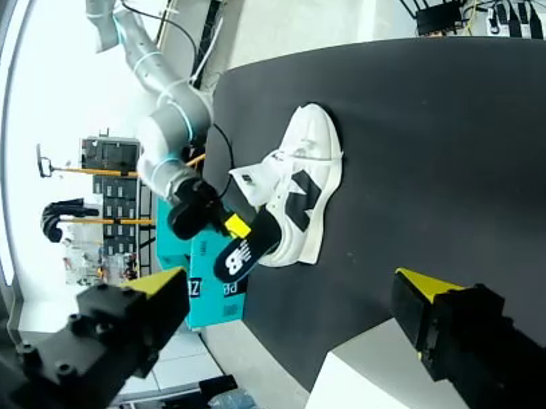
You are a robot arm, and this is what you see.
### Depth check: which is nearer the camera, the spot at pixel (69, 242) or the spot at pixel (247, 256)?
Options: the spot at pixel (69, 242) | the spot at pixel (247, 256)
the spot at pixel (247, 256)

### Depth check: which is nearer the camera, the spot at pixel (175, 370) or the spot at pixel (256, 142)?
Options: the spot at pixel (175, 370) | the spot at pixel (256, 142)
the spot at pixel (256, 142)

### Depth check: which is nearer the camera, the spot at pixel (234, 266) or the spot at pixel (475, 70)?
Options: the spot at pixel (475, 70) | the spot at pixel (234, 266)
the spot at pixel (475, 70)

